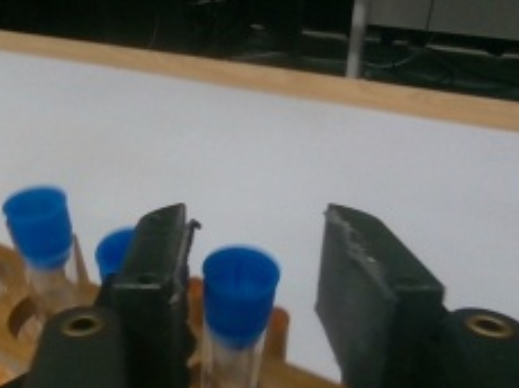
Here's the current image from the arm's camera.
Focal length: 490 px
Question: What is the maximum extent of the blue cap at (37, 206) in meters? Round it. Leave out the unit.
Answer: 0.02

